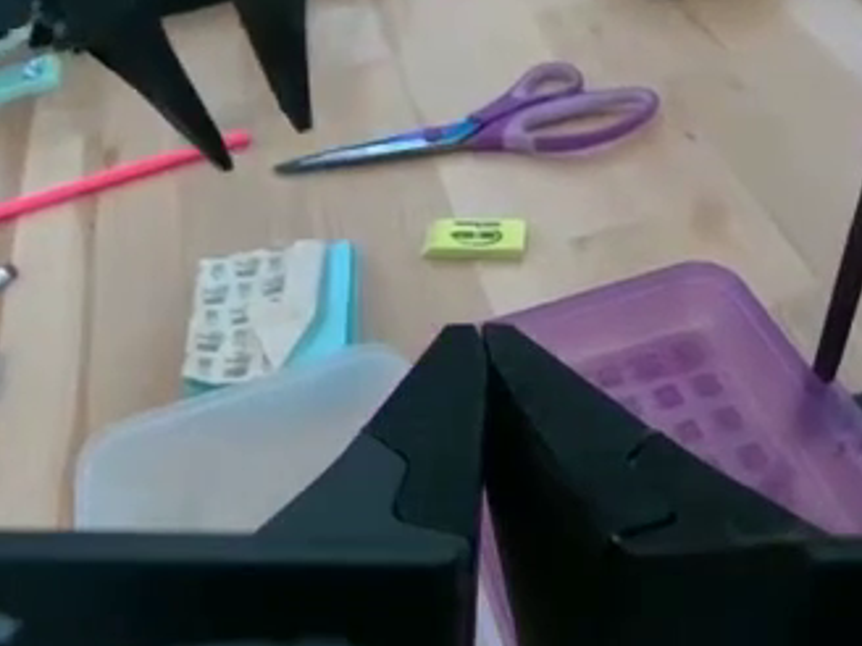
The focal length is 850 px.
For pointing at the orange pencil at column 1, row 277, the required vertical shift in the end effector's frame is down.
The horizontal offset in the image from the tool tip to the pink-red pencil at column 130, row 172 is 162 mm to the left.
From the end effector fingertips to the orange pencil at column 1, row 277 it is 391 mm.
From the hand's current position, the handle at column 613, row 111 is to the right.
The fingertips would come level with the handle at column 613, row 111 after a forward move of 362 mm.
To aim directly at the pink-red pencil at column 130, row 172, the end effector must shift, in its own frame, down.
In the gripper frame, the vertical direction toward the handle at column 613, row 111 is down.
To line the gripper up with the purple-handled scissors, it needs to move 70 mm to the right.
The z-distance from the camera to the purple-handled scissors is 467 mm.
